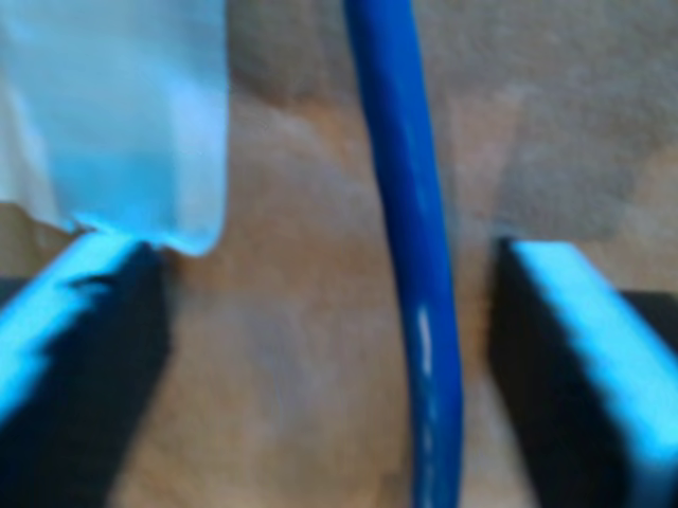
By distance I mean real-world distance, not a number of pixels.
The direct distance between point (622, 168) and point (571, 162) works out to 0.011m.
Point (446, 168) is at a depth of 0.141m.
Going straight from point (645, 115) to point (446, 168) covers 0.041m.
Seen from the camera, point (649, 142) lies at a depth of 0.136m.
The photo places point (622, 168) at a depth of 0.139m.
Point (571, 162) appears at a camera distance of 0.139m.
